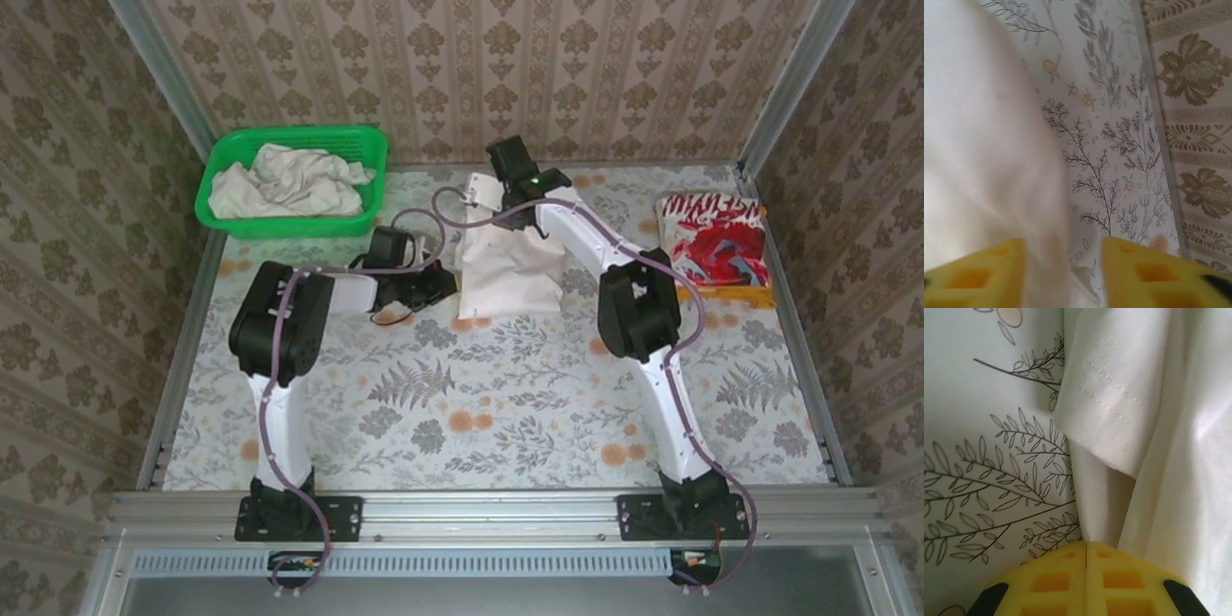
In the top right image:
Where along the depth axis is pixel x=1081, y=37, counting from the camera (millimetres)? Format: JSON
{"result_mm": 192}
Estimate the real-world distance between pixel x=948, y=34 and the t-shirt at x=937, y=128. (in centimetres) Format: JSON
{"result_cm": 5.3}
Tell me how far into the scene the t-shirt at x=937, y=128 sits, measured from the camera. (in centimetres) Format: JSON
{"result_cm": 13.6}
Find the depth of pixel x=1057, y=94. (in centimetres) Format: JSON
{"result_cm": 18.4}
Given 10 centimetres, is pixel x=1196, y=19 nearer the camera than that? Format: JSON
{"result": false}
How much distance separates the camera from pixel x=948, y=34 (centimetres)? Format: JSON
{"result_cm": 13.5}
